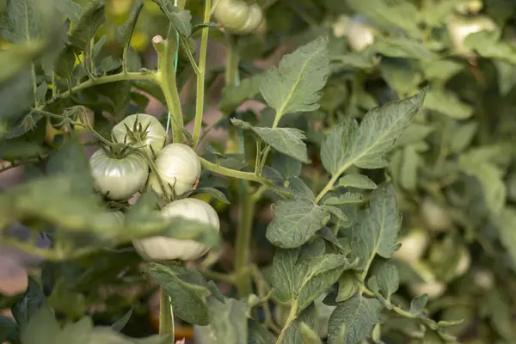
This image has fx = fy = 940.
the green leaf located at [369, 136] width estimate ... 4.9 centimeters
depth reading for the unripe tomato cluster located at [138, 177] ... 77.7 centimeters
larger object (the green tomato located at [179, 245] vs the unripe tomato cluster located at [138, 177]) ... the unripe tomato cluster
